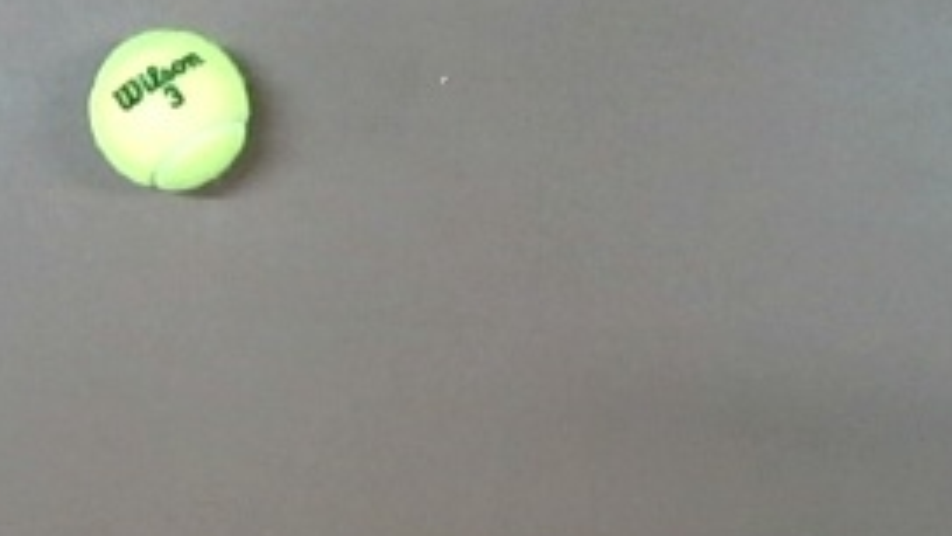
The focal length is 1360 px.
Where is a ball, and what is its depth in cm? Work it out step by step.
Pixel: (169, 106)
Edge pixels: (168, 29), (168, 190)
Size in the image = 190 - 29 = 161 px
Real size: about 6.8 cm
Distance = focal length * real size / size in the image = 1360 * 6.8 / 161 = 57.4 cm
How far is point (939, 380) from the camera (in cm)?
64.1
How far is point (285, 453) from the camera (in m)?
0.657
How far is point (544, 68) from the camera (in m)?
0.623
